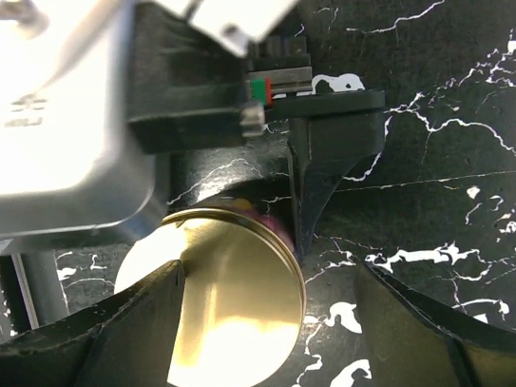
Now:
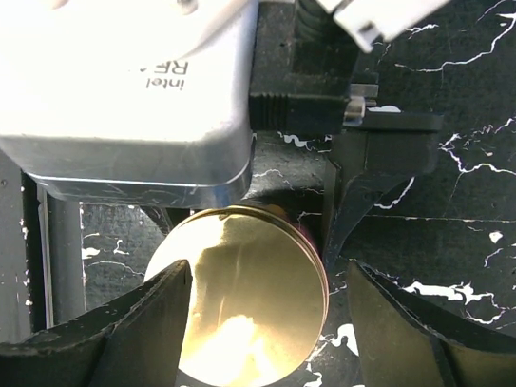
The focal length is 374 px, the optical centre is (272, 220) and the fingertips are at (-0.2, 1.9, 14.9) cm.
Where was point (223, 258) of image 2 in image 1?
[196, 262]
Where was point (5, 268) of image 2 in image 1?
out of view
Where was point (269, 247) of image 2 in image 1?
[237, 246]
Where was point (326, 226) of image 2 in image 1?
[294, 213]
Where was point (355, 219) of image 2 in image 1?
[321, 203]
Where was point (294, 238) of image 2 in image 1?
[258, 234]
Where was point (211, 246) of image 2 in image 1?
[181, 252]
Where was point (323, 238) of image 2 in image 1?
[294, 225]
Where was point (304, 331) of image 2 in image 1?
[291, 322]
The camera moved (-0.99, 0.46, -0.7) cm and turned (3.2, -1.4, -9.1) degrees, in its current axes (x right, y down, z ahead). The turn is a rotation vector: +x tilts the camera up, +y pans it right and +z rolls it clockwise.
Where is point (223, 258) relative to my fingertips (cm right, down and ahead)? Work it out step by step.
Match in image 1: (196, 262)
Lens distortion: small
Corrected for the turn = (196, 262) rotated by (-3.2, 1.4, 9.1) degrees = (198, 271)
Shift in x = 198 - 223 = -25 px
Pixels from centre = 198 - 272 = -74 px
Depth = (focal length * move right - pixels from centre * move ahead) / shift = (374 * (-0.99) - (-74) * (-0.7)) / (-25) = (-370.26 - 51.8) / (-25) = -422.06 / (-25) = 16.9 cm
Right of the camera = (x - centre x) * depth / focal length = (223 - 272) * 16.9 / 374 = -2.2 cm
Down from the camera = (y - centre y) * depth / focal length = (258 - 220) * 16.9 / 374 = 1.7 cm
Offset = (right, down, depth) - fingertips = (-2.2, 1.7, 16.9) - (-0.2, 1.9, 14.9) = (-2.0, -0.2, 2.0) cm
Between the fingers? maybe
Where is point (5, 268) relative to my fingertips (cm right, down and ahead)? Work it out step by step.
Match in image 1: out of view, so can't triangulate
Estimated depth ~ 25.7 cm
Right of the camera ~ -18.7 cm
Down from the camera ~ 3.3 cm
Offset = (right, down, depth) - fingertips = (-18.7, 3.3, 25.7) - (-0.2, 1.9, 14.9) = (-18.5, 1.4, 10.8) cm
Between the fingers? no
